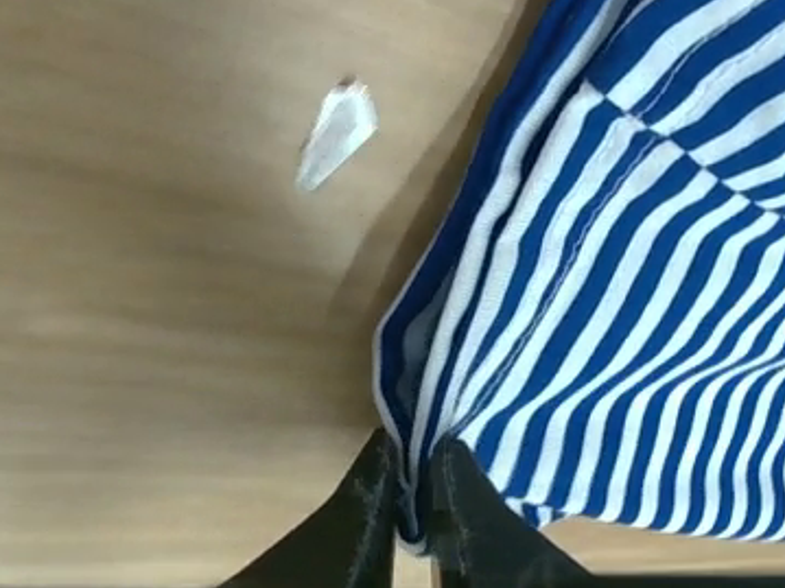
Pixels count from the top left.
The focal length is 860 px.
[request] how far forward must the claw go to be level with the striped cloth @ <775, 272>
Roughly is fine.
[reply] 0.04 meters.
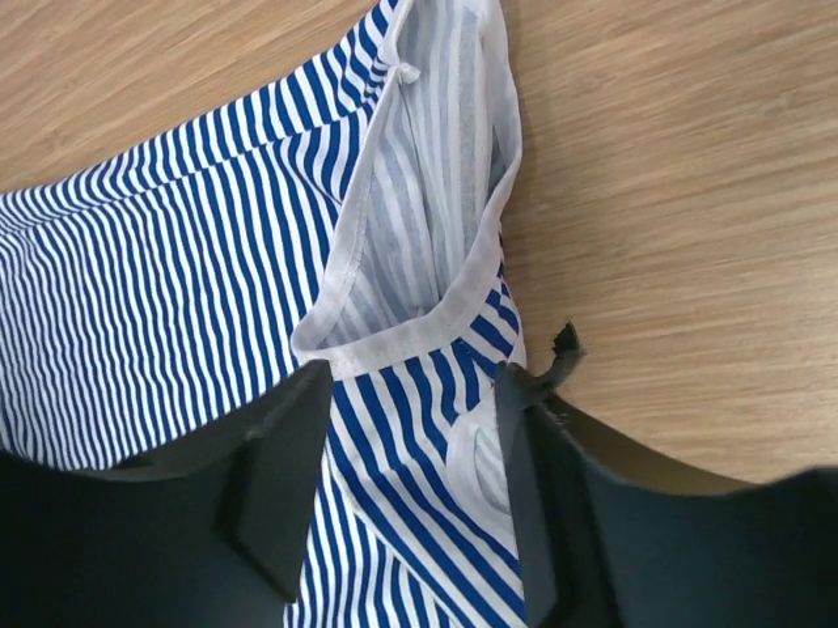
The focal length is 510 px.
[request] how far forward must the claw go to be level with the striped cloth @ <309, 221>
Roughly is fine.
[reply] 0.10 meters.
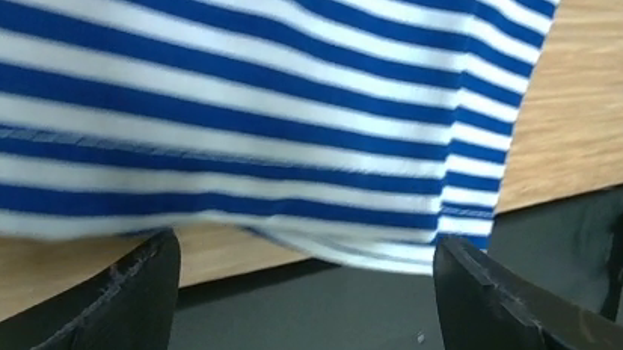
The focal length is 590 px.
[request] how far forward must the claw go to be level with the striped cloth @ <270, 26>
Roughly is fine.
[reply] 0.03 meters.
